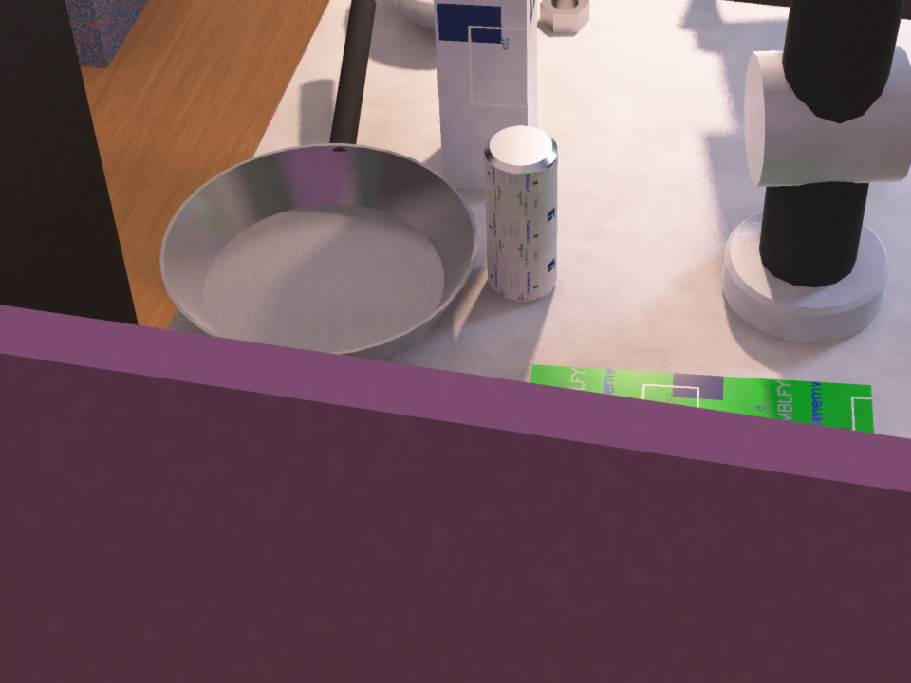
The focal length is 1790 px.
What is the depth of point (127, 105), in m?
2.938
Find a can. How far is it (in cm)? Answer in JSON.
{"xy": [521, 212], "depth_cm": 129.5}
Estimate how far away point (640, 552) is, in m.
0.544
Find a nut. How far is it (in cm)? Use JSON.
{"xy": [565, 15], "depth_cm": 159.2}
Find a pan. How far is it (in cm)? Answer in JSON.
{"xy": [323, 239], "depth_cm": 141.6}
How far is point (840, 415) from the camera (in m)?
1.245
